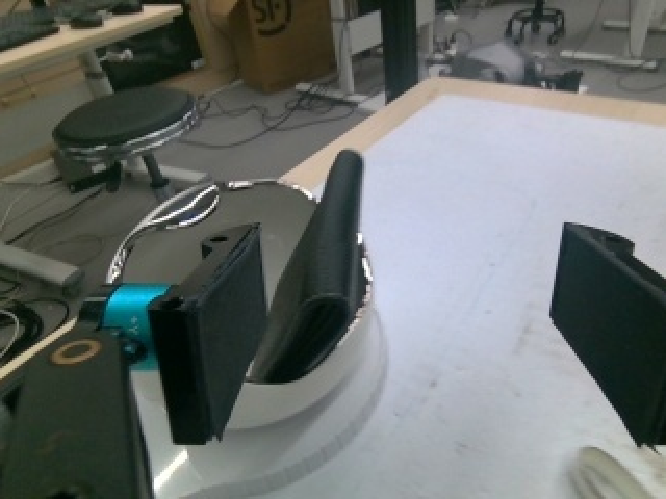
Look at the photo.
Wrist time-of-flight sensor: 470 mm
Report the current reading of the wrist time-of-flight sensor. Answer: The wrist time-of-flight sensor reads 470 mm.
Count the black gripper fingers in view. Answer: Two
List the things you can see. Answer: Shiny round container, black flat object, table, stool, cardboard box, cables
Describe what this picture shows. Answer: A dark, flat object rests in a shiny round container on a white-topped table, with a stool, a cardboard box and cables on the floor in the background.
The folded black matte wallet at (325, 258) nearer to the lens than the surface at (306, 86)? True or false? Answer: True.
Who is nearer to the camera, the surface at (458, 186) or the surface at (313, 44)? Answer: Should be the surface at (458, 186).
